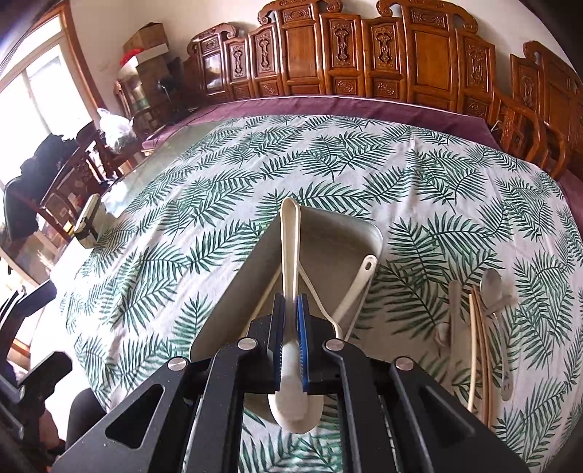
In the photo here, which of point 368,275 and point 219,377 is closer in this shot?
point 219,377

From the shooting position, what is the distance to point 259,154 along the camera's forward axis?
467 millimetres

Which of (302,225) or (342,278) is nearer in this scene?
(342,278)

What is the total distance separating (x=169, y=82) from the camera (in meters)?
1.175

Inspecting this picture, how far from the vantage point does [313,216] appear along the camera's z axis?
0.258 metres

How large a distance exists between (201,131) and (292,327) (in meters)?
0.783

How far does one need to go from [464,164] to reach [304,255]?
385 millimetres

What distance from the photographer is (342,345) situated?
0.079 m

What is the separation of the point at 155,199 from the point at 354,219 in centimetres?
45.7

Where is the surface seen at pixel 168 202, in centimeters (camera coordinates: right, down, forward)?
(-26.1, -9.3, 42.5)

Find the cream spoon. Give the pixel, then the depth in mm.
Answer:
(289, 254), 143 mm

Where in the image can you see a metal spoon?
(492,286)

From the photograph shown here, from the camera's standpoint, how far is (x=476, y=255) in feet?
0.734

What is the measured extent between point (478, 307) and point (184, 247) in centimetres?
42.0

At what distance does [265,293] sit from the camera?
0.258 metres

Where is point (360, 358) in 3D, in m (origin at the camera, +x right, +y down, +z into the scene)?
(0.026, 0.041, 0.071)

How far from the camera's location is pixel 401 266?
24.5 centimetres

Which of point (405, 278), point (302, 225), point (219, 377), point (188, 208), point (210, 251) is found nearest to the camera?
point (219, 377)

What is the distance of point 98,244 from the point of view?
0.413 meters
